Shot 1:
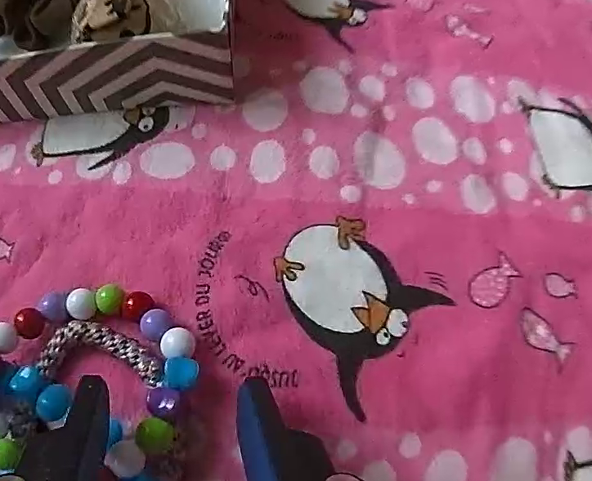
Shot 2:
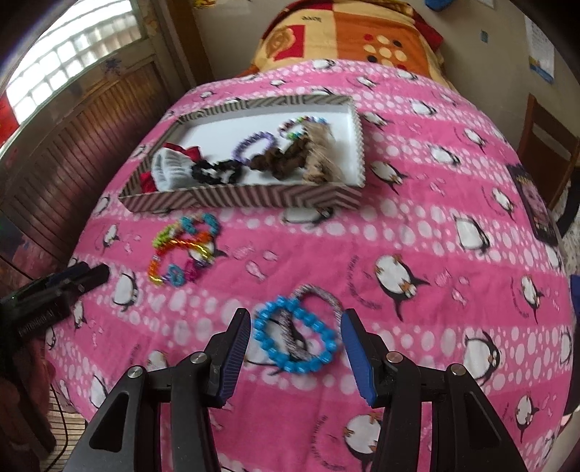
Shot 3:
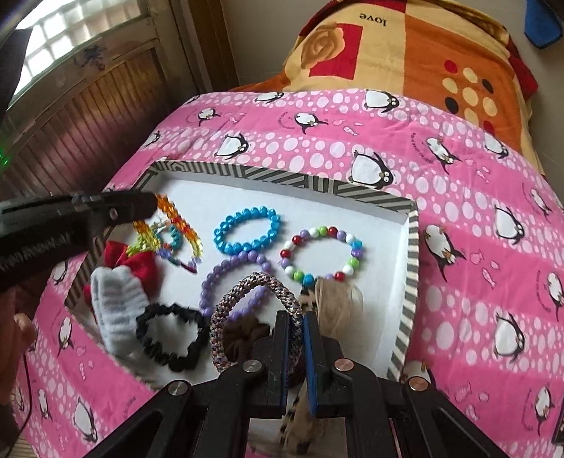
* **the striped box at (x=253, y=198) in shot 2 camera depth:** 22.3 cm
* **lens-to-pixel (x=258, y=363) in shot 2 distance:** 16.4 cm
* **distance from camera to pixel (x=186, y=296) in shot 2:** 20.0 cm
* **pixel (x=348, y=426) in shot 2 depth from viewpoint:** 13.0 cm
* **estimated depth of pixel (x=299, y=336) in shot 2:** 17.1 cm
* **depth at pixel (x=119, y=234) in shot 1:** 15.5 cm
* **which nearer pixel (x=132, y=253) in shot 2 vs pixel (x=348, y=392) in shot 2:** pixel (x=348, y=392) in shot 2
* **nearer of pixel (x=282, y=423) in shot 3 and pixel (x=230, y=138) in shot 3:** pixel (x=282, y=423) in shot 3
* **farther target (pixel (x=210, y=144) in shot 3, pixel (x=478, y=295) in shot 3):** pixel (x=210, y=144) in shot 3
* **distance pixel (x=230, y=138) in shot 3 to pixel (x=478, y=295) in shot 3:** 37.5 cm
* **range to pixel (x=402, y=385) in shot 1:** 13.6 cm
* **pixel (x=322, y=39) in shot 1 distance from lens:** 19.9 cm
